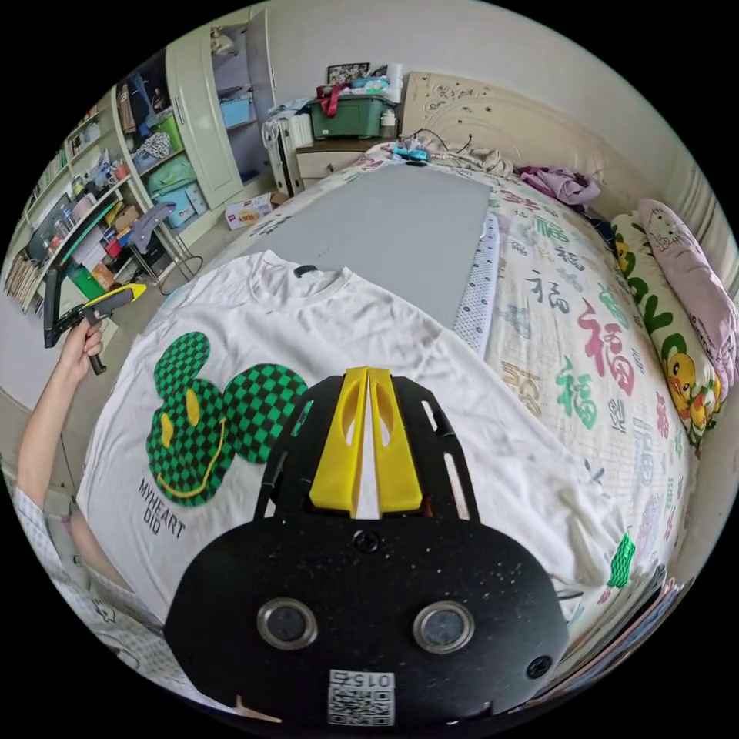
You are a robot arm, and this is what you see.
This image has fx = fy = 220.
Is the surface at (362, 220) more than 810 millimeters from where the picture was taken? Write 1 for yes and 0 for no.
0

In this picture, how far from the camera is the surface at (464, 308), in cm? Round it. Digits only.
34

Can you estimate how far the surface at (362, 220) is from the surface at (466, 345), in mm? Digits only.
417

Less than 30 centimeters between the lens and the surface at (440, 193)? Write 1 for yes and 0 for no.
0

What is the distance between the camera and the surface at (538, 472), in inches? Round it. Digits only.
9

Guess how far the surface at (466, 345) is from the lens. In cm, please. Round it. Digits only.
31

